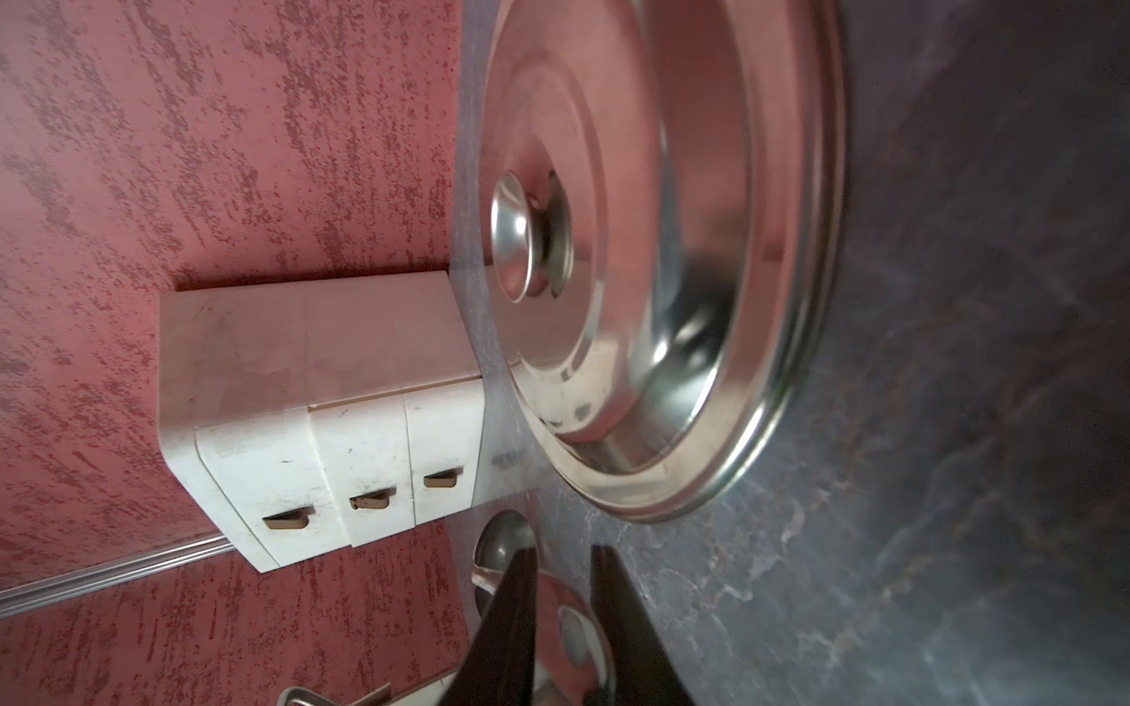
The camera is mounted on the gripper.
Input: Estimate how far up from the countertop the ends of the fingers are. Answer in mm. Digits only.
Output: 62
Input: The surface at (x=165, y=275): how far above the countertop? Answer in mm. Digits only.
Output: 273
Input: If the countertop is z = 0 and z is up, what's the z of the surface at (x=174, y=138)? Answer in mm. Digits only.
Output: 219
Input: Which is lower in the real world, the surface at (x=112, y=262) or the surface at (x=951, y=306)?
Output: surface at (x=951, y=306)
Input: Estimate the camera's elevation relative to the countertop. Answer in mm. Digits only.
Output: 95
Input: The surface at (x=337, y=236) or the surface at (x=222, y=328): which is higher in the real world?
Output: surface at (x=222, y=328)
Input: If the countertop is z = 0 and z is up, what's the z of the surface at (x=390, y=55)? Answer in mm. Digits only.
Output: 50
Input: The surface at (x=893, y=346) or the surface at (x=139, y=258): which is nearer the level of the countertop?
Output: surface at (x=893, y=346)
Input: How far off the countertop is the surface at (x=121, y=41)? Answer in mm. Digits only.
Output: 224
